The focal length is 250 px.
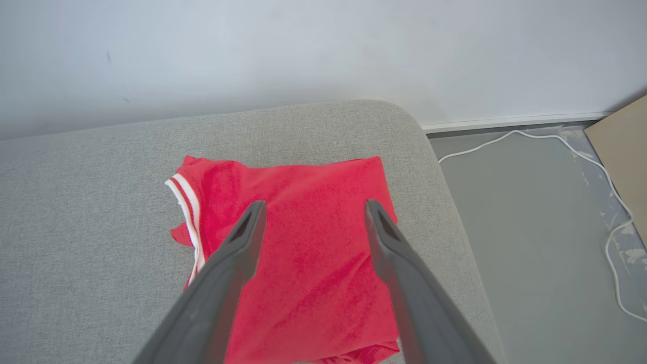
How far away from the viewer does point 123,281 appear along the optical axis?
22.8 centimetres

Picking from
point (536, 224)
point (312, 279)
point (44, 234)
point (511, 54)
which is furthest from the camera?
point (536, 224)

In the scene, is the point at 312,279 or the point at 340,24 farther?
the point at 340,24

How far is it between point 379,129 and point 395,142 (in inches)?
1.17

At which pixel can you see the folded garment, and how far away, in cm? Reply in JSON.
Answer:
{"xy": [308, 262], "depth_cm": 19.8}

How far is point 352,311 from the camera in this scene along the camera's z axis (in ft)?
0.637

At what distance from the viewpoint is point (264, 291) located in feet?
0.616

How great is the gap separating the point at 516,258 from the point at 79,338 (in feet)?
2.615

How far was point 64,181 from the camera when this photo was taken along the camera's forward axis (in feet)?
0.867

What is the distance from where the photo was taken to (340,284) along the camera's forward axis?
19.5cm

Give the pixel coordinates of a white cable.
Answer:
(612, 187)

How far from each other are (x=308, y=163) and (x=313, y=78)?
191 mm

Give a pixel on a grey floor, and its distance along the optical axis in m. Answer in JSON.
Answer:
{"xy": [530, 227], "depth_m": 0.625}

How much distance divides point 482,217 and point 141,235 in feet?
2.354

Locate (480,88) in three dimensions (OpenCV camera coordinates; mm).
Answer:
(326, -189, 499)

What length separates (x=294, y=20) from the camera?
1.074ft

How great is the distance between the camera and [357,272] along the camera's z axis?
19.9 centimetres

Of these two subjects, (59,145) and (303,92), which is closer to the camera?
(59,145)

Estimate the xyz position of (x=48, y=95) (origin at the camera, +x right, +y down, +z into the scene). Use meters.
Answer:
(-0.441, -0.138, 0.378)

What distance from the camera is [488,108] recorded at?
566 mm

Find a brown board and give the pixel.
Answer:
[624,151]
